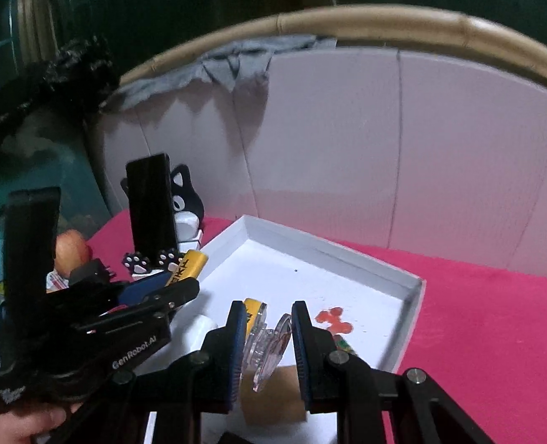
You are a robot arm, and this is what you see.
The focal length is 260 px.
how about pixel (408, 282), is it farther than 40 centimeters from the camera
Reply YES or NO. NO
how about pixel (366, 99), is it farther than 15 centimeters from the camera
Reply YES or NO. YES
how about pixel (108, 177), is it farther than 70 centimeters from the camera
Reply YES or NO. NO
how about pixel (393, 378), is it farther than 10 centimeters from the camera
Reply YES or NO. NO
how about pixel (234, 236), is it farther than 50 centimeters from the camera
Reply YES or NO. NO
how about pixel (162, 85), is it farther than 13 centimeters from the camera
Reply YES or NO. YES
